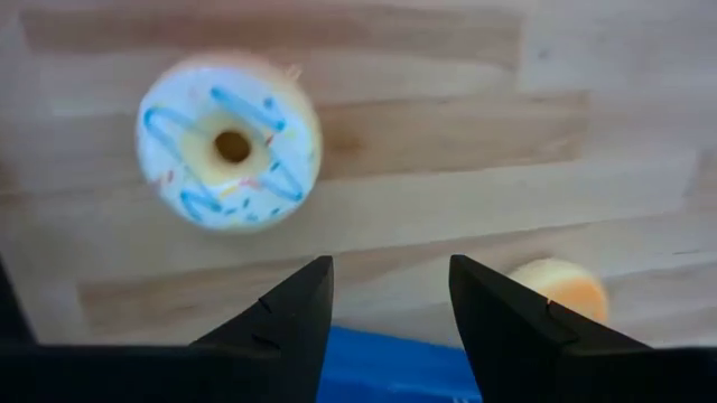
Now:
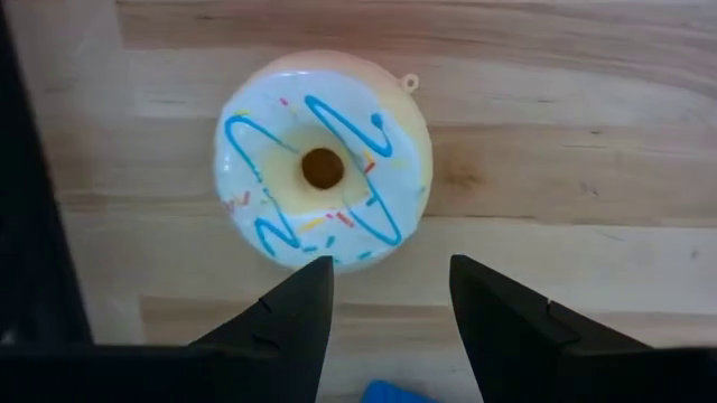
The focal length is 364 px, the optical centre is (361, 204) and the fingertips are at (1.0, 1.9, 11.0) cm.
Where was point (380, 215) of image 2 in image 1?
[282, 178]
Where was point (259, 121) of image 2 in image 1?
[174, 111]
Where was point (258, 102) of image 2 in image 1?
[171, 96]
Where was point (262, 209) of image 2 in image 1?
[186, 184]
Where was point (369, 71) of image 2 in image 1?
[260, 63]
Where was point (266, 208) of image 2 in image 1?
[188, 183]
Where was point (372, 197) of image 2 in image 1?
[274, 164]
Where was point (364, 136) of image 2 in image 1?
[262, 116]
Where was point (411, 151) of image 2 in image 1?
[299, 125]
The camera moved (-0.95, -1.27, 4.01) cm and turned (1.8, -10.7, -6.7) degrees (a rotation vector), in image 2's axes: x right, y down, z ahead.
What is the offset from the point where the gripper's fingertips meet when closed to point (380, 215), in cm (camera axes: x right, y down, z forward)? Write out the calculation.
Match in image 1: (282, 178)
Lens distortion: small
With the camera's turn undone = (282, 178) rotated by (-1.8, 10.7, 6.7) degrees = (354, 185)
Parallax in y = 185 - 215 = -30 px
Pixels from centre = 185 - 204 = -19 px
Depth = (focal length * move down - pixels from centre * move ahead) / parallax = (364 * (-1.27) - (-19) * 4.01) / (-30) = (-462.28 - (-76.19)) / (-30) = -386.09 / (-30) = 12.9 cm
Right of the camera = (x - centre x) * depth / focal length = (380 - 361) * 12.9 / 364 = 0.7 cm
Down from the camera = (y - centre y) * depth / focal length = (215 - 204) * 12.9 / 364 = 0.4 cm
From the fingertips = (right, down, depth) - fingertips = (0.7, 0.4, 12.9) - (1.0, 1.9, 11.0) = (-0.3, -1.5, 1.9) cm
If I closed now, would that point be between the fingertips? no
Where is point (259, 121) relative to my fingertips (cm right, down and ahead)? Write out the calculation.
Match in image 1: (174, 111)
Lens distortion: small
With the camera's turn undone = (174, 111) rotated by (-1.8, 10.7, 6.7) degrees = (264, 113)
Parallax in y = 113 - 121 = -8 px, too small to triangulate
Depth by eye: about 11.6 cm
Right of the camera = (x - centre x) * depth / focal length = (259 - 361) * 11.6 / 364 = -3.3 cm
Down from the camera = (y - centre y) * depth / focal length = (121 - 204) * 11.6 / 364 = -2.6 cm
From the fingertips = (right, down, depth) - fingertips = (-3.3, -2.6, 11.6) - (1.0, 1.9, 11.0) = (-4.3, -4.5, 0.6) cm
If I closed now, would that point be between the fingertips? no
